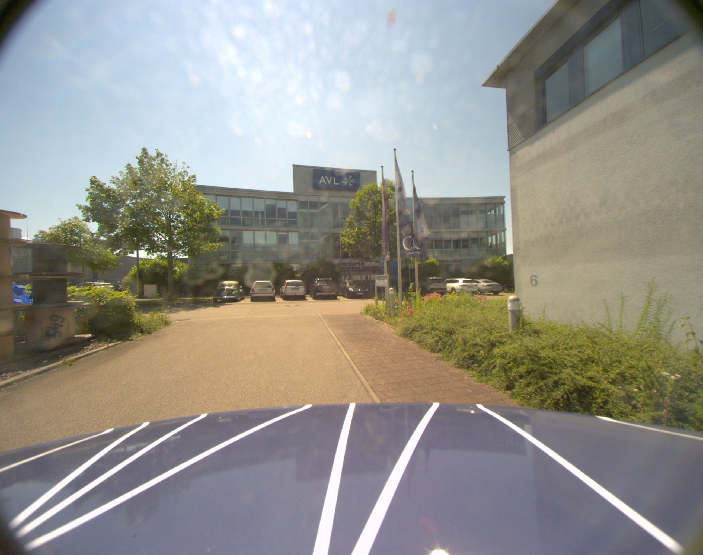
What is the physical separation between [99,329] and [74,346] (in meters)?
1.45

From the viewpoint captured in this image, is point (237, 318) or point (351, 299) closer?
point (237, 318)

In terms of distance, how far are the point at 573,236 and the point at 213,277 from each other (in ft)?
77.1

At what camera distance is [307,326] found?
345 inches

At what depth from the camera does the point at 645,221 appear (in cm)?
549

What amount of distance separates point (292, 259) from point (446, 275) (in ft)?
63.5

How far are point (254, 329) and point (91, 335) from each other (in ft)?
13.3

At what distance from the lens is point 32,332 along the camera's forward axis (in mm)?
5229

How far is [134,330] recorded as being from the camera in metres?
7.23

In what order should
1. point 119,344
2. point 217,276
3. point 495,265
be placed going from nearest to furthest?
point 119,344 → point 217,276 → point 495,265

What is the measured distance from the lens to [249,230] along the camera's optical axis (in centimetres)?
2638

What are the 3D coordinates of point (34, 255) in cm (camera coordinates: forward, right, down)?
(529, -684, -54)

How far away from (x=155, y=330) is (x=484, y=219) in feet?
114

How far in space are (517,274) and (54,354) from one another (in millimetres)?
12971

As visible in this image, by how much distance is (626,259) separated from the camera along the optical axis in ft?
19.2

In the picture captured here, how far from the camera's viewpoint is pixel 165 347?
253 inches

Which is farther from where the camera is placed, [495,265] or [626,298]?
[495,265]

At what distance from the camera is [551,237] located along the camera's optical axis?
7.66 m

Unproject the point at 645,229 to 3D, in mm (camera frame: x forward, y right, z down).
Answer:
(5508, 6527, -1122)

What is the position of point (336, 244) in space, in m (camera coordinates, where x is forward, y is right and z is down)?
(34.08, -2.31, -4.98)

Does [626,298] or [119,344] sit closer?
[626,298]

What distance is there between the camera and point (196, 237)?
58.4 feet

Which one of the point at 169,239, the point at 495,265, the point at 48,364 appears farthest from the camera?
the point at 495,265
